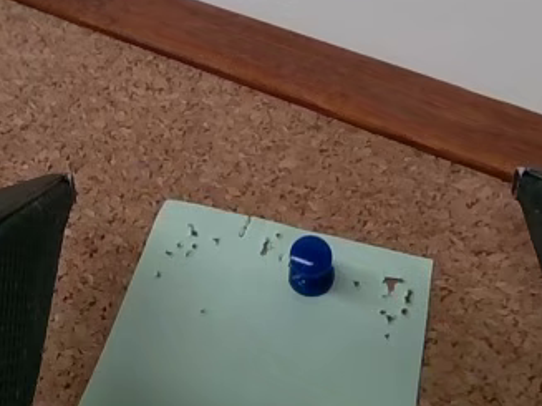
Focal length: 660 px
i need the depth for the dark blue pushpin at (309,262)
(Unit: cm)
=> The camera sees the dark blue pushpin at (309,262) at a depth of 11.2 centimeters.
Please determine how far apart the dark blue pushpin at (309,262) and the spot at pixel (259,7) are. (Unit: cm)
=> The straight-line distance between the dark blue pushpin at (309,262) and the spot at pixel (259,7) is 8.7 centimeters.
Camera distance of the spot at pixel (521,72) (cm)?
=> The camera is separated from the spot at pixel (521,72) by 16.3 centimeters.
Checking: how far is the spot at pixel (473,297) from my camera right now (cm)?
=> From the viewpoint of this photo, the spot at pixel (473,297) is 11.7 centimeters away.
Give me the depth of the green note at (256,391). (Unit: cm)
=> From the viewpoint of this photo, the green note at (256,391) is 10.8 centimeters away.
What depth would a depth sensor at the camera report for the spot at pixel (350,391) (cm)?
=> The depth of the spot at pixel (350,391) is 10.8 centimeters.
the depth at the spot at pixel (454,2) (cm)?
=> The spot at pixel (454,2) has a depth from the camera of 17.6 centimeters.
